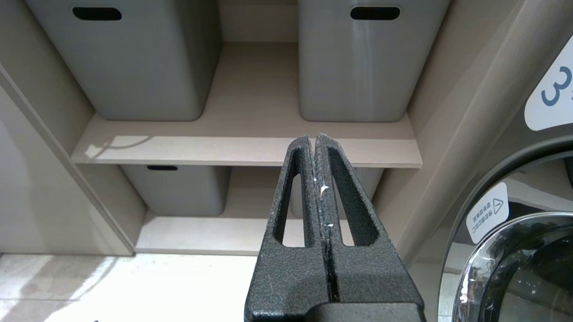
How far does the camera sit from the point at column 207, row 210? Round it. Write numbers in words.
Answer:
ninety-five centimetres
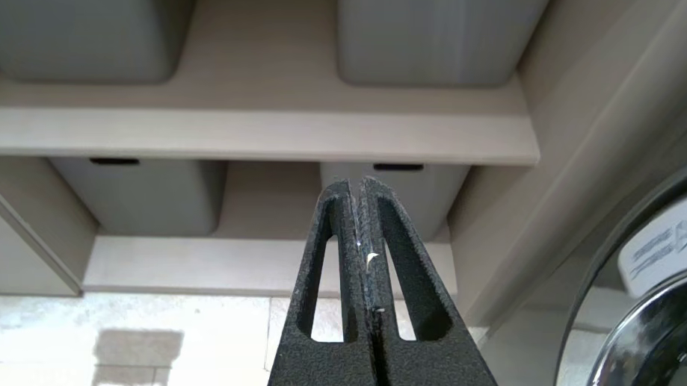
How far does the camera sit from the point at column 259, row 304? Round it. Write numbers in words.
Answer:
eighty-seven centimetres
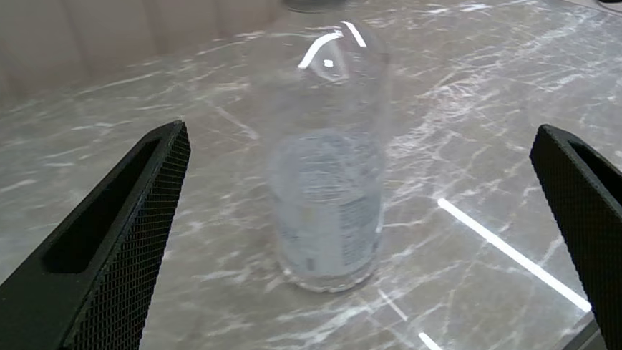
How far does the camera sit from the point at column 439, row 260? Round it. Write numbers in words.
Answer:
twenty-eight centimetres
